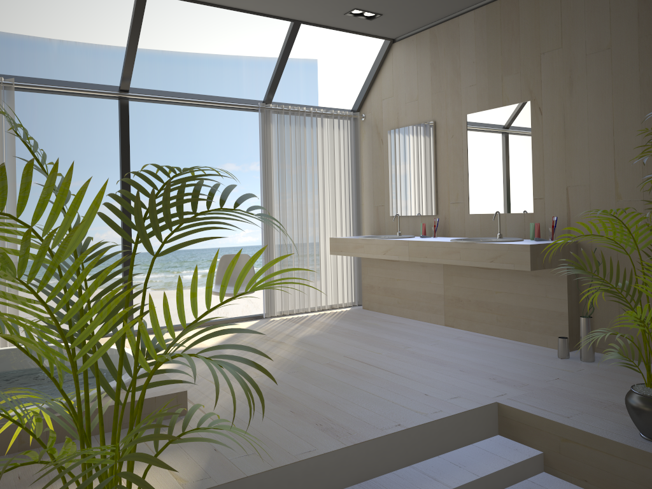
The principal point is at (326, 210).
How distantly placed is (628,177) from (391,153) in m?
2.41

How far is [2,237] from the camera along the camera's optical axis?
110cm

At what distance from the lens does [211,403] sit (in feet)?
9.96

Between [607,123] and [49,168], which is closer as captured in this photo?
[607,123]

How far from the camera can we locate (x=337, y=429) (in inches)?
104

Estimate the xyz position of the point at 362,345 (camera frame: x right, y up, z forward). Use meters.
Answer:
(0.28, -1.03, 4.31)

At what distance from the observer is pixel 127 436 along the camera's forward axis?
44.6 inches

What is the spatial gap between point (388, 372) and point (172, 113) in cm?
1300

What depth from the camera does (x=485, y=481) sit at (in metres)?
2.50

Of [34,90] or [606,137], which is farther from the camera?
[34,90]

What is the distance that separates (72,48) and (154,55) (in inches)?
78.1

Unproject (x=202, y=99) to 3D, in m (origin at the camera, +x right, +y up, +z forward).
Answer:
(-1.15, 1.04, 5.23)

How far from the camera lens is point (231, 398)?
3.12 m

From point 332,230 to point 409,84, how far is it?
65.6 inches

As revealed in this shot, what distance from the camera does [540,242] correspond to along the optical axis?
12.8ft

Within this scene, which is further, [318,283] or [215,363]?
[318,283]

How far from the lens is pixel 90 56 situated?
1435cm

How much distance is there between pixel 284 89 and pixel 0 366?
13.2 meters

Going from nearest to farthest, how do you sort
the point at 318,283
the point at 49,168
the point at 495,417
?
the point at 495,417 → the point at 318,283 → the point at 49,168

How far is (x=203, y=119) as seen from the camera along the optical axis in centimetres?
1544

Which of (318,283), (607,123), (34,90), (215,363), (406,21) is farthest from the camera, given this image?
(318,283)

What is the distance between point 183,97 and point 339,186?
181cm

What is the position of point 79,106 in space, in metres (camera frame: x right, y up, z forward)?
(-6.21, 2.62, 14.22)
